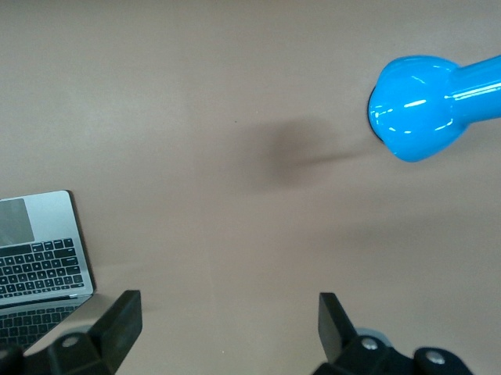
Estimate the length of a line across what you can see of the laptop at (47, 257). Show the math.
Real size ≈ 24.2 cm
Opposite edges: (47, 193), (47, 332)
Apparent size = 332 - 193 = 139 px
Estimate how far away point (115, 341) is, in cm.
12.1
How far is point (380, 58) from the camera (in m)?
0.53
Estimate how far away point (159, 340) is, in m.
0.62
